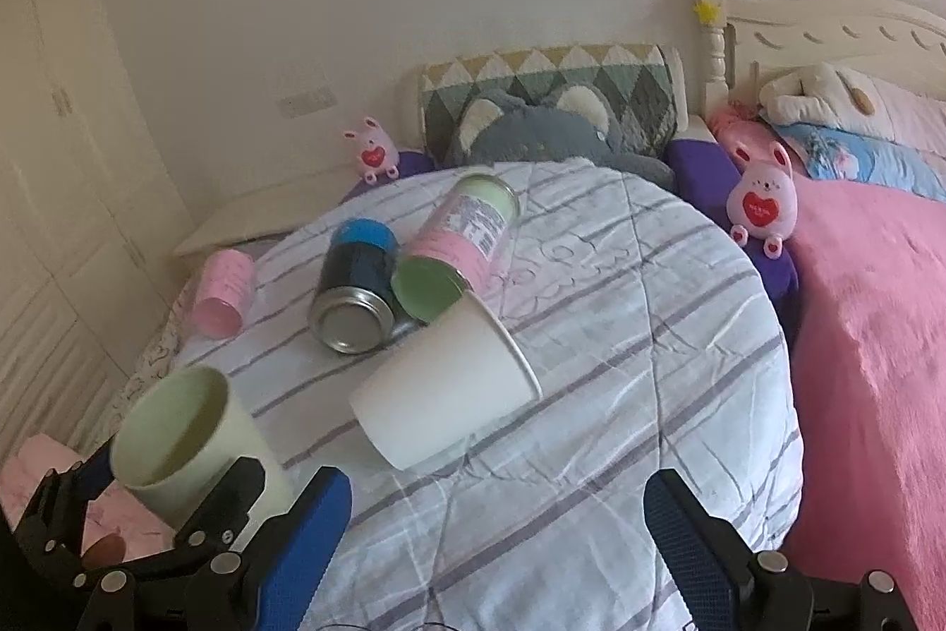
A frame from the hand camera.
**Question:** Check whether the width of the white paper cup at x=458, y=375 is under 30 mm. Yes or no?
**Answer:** no

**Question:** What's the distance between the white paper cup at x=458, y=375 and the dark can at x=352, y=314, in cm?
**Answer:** around 12.3 cm

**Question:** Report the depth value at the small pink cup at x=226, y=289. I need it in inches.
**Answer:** around 14.3 in

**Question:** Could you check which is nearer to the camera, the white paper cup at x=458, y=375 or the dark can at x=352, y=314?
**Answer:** the white paper cup

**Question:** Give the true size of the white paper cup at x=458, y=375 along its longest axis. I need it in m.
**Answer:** around 0.089 m

